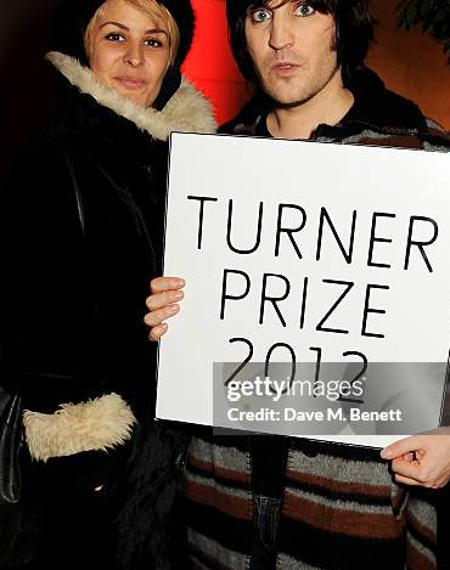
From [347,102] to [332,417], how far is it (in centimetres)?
60

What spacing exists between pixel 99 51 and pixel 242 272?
58cm

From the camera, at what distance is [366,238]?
92cm

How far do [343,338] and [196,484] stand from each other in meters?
0.48

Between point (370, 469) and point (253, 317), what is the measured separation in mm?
327

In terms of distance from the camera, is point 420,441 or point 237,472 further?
point 237,472

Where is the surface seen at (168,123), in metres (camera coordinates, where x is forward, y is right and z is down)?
(1.26, -0.11, -0.31)

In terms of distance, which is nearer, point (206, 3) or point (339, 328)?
point (339, 328)

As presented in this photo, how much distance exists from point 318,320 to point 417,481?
291 millimetres

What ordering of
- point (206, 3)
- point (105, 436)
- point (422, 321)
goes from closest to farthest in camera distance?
1. point (422, 321)
2. point (105, 436)
3. point (206, 3)

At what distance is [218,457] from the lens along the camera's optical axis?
118 cm

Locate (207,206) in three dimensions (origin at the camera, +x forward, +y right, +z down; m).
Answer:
(0.97, -0.03, -0.12)

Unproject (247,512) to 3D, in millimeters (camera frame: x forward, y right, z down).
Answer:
(1150, 39, 395)

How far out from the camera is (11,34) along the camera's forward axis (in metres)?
3.41

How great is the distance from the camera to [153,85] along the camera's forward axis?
4.29ft

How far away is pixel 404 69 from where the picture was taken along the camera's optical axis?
3.85 m

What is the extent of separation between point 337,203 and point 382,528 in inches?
21.1

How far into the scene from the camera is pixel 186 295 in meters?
1.01

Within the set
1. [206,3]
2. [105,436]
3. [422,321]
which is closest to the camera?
[422,321]

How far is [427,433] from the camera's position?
3.17 feet

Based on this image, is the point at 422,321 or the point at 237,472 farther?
the point at 237,472

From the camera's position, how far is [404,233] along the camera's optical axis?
913 mm

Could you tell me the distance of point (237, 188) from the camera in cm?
96
